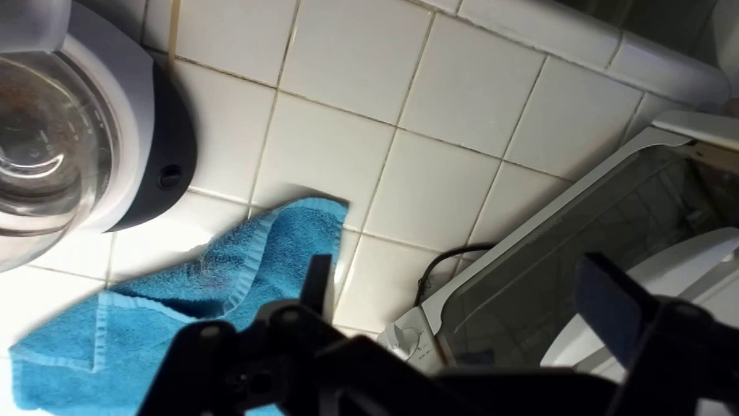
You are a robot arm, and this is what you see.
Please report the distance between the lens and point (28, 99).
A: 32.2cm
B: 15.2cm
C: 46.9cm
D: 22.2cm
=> A: 32.2cm
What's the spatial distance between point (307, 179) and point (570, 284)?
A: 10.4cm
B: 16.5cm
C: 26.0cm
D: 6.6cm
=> C: 26.0cm
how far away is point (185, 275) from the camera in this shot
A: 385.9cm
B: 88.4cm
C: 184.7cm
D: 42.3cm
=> D: 42.3cm
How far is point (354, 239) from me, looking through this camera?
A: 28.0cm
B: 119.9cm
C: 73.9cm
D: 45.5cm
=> D: 45.5cm
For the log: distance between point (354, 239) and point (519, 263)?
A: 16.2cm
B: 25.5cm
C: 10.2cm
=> A: 16.2cm
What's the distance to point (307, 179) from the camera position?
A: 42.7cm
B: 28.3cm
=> A: 42.7cm
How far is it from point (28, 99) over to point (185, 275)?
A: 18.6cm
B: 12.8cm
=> A: 18.6cm
